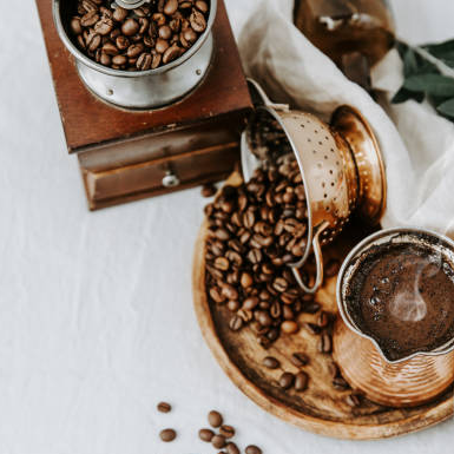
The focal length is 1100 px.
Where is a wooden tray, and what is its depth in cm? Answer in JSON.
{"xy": [320, 389], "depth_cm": 68.9}
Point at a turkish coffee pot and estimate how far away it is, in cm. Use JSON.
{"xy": [445, 357], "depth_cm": 64.3}
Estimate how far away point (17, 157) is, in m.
0.74
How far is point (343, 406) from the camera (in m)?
0.69
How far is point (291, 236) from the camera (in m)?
0.68
